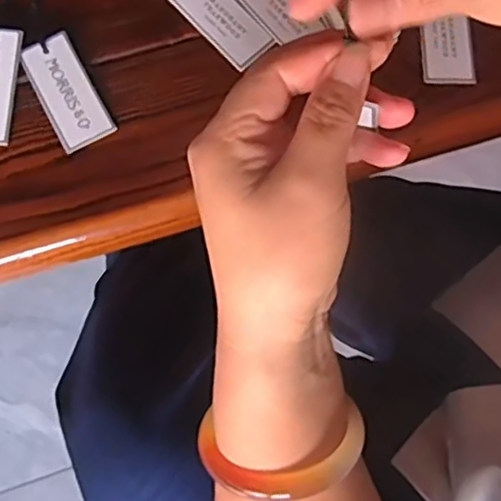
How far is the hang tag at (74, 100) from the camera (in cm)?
32.1
